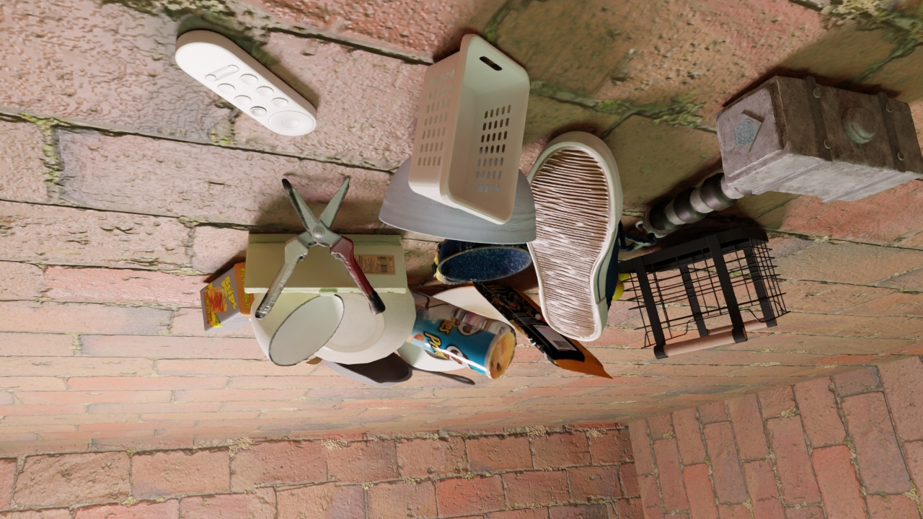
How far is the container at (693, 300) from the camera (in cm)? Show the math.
Edges: (630, 309), (776, 271)
Physical size ≈ 20.2 cm
Size in pixels = √((776 - 630)² + (309 - 271)²) = 151 px
Focal length ≈ 660 px
Depth = focal length × physical size / size in pixels = 660 × 20.2 / 151 = 88.3 cm
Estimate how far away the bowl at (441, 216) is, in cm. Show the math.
Edges: (384, 194), (535, 211)
Physical size ≈ 14.1 cm
Size in pixels = √((535 - 384)² + (211 - 194)²) = 152 px
Depth = focal length × physical size / size in pixels = 660 × 14.1 / 152 = 61.2 cm
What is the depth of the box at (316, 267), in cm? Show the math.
Edges: (245, 263), (405, 263)
Physical size ≈ 19.3 cm
Size in pixels = 405 - 245 = 160 px
Depth = focal length × physical size / size in pixels = 660 × 19.3 / 160 = 79.6 cm
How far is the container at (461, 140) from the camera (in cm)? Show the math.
Edges: (481, 36), (455, 208)
Physical size ≈ 13.5 cm
Size in pixels = √((481 - 455)² + (208 - 36)²) = 174 px
Depth = focal length × physical size / size in pixels = 660 × 13.5 / 174 = 51.2 cm
